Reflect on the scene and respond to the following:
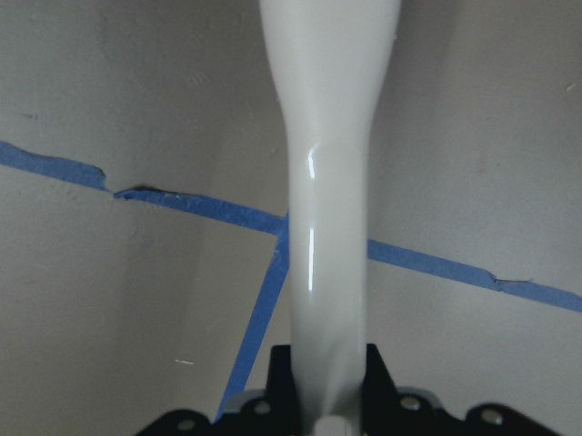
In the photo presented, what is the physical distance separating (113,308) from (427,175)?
16.3 cm

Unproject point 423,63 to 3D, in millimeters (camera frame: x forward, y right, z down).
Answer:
(168, 51, -61)

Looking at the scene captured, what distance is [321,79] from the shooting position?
116 mm

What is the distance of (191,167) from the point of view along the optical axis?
0.588 ft

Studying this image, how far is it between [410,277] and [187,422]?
13.8cm

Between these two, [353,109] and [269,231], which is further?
[269,231]

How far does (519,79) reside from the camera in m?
0.17

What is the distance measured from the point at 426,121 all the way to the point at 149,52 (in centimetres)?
11.4

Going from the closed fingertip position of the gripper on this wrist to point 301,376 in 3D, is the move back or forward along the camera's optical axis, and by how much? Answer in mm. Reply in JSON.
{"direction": "back", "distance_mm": 26}

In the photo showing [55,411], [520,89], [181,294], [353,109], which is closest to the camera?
[353,109]

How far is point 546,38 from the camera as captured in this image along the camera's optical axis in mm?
168

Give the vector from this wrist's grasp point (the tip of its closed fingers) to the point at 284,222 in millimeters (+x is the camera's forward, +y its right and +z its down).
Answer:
(34, -17, -56)

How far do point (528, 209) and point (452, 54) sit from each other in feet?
0.28

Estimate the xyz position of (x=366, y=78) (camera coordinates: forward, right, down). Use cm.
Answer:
(11.8, 1.9, -3.8)

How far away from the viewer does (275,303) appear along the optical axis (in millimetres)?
212

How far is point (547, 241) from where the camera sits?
0.21 metres

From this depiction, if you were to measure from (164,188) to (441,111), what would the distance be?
12.3 centimetres

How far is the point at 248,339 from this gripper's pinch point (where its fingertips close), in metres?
0.07

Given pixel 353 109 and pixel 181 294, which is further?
pixel 181 294

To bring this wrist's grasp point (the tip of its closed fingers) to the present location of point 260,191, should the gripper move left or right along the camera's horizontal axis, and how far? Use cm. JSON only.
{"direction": "left", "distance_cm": 2.7}

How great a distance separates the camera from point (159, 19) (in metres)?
0.15

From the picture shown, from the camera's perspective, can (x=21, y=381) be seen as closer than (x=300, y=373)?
No

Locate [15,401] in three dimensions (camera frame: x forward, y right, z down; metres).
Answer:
(0.227, -0.153, 0.102)

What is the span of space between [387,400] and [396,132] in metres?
0.11

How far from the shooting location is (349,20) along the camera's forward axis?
0.11 m

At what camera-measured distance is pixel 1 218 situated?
7.18 inches

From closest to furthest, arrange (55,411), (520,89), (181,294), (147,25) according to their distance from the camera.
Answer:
(147,25)
(520,89)
(181,294)
(55,411)
